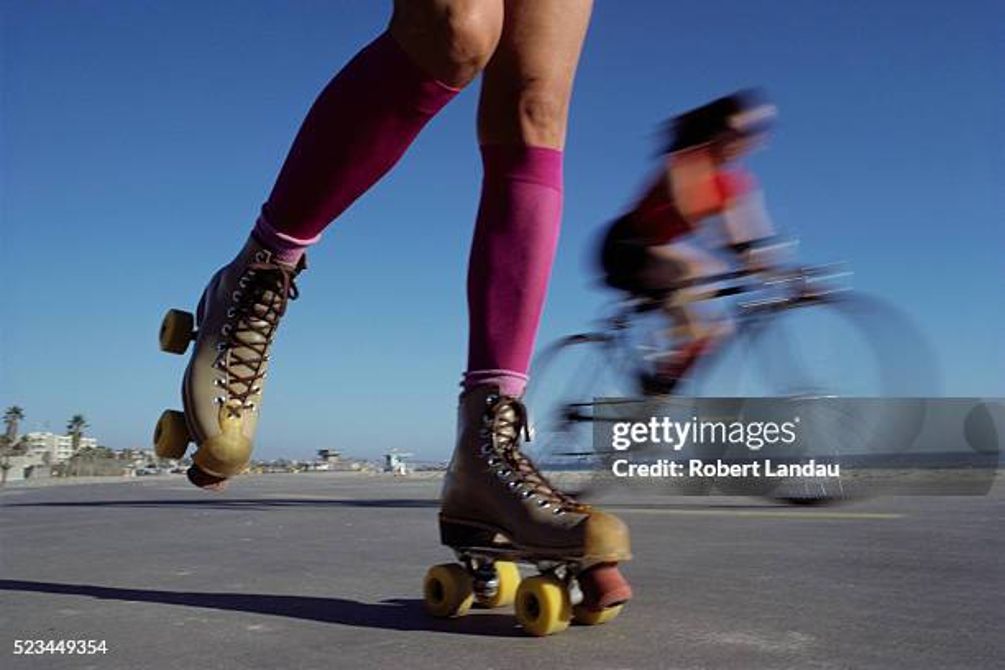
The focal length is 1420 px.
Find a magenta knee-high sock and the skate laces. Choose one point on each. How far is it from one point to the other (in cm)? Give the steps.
Magenta knee-high sock: pixel (513, 263), depth ≈ 177.6 cm
Skate laces: pixel (252, 329), depth ≈ 168.6 cm
Offset across the image ≈ 32.2 cm
Depth offset = 177.6 − 168.6 = 9.0 cm
Total distance = √(offset across the image² + depth offset²) = √(32.2² + 9.0²) = 33.4 cm
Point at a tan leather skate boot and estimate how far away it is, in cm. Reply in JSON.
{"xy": [224, 365], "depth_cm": 166.5}
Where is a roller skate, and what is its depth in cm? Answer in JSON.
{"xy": [519, 531], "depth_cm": 164.0}
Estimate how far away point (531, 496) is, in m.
1.648
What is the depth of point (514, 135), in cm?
181.3
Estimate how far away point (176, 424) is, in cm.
166.7
